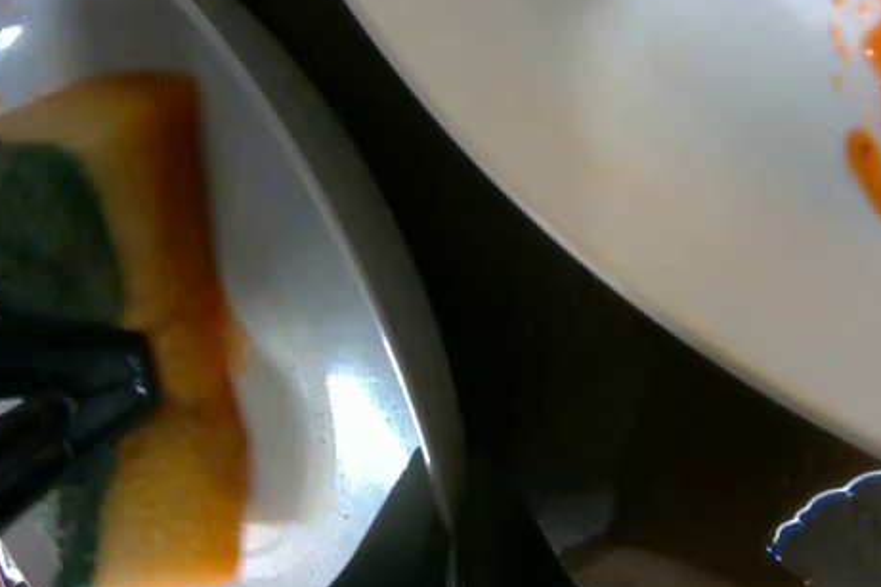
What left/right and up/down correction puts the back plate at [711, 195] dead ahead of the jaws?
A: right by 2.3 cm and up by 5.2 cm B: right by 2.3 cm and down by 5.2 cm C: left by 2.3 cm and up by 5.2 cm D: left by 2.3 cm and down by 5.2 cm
A
